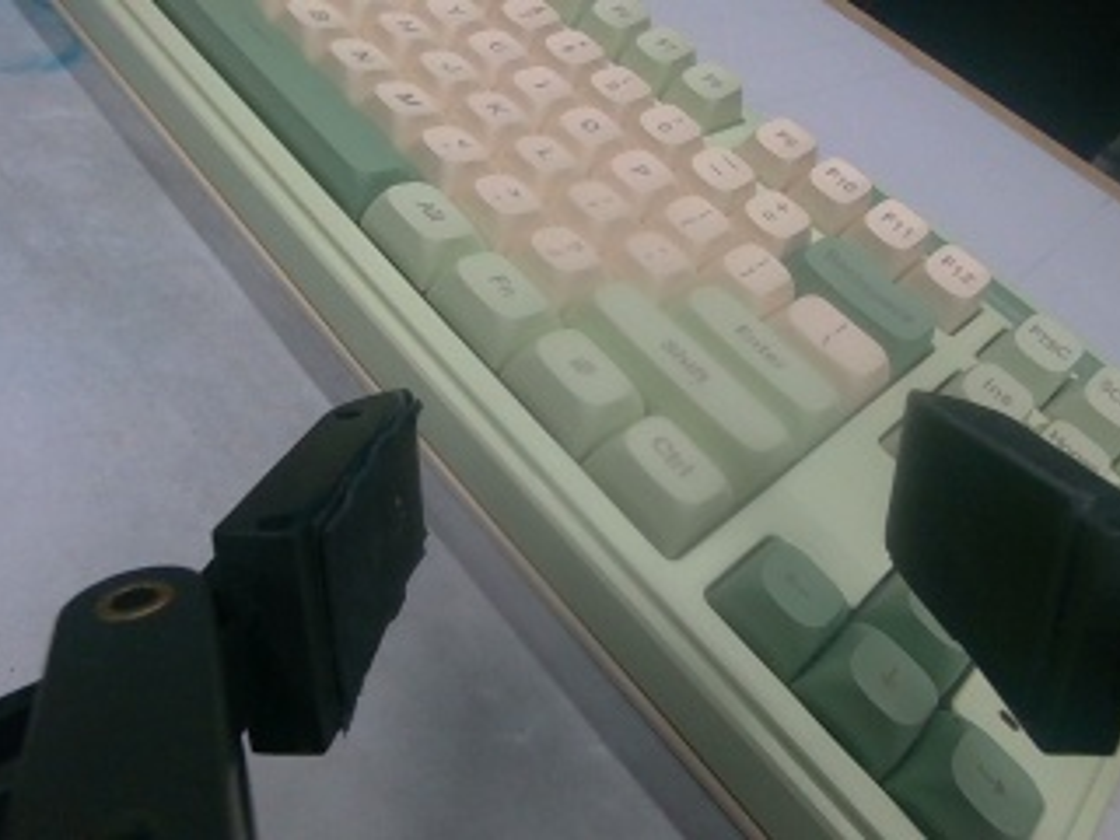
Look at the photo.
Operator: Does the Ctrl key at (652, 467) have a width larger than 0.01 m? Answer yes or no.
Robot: Yes
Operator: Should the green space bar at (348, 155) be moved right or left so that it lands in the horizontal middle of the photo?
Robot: Right
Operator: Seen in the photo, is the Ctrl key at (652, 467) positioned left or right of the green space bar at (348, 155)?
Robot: Right
